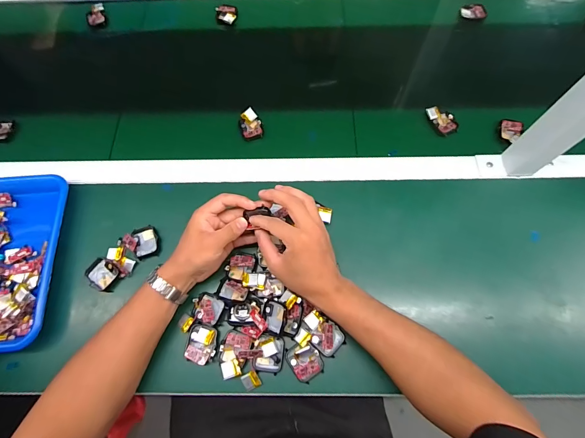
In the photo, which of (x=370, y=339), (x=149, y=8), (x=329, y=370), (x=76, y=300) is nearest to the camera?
(x=370, y=339)

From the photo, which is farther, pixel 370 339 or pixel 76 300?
pixel 76 300

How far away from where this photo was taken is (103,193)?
1.583ft

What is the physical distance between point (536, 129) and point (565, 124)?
43 millimetres

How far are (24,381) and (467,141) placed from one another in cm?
71.4

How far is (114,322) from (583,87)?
0.603m

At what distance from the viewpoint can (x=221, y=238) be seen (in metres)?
0.397

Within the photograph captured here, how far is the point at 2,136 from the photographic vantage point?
1.755ft

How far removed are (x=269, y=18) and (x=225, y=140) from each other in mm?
282

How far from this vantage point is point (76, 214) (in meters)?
0.470

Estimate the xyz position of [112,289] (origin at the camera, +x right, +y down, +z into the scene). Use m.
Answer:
(-0.251, 0.099, 0.442)

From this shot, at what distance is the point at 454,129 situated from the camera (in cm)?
51.6

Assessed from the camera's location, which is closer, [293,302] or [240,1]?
[293,302]

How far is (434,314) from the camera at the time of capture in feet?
1.394

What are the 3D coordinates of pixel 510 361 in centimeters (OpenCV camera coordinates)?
(27.5, 18.0, 40.2)

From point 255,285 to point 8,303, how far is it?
330 mm

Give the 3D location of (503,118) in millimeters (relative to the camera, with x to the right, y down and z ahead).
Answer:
(342, -163, 515)

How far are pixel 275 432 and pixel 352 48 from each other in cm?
121.7

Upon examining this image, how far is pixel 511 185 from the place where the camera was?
49.0 centimetres

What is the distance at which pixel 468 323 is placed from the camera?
1.373ft

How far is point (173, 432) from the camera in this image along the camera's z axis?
57.8cm

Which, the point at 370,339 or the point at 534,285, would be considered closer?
the point at 370,339

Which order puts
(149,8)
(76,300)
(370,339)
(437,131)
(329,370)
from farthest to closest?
(149,8), (437,131), (76,300), (329,370), (370,339)
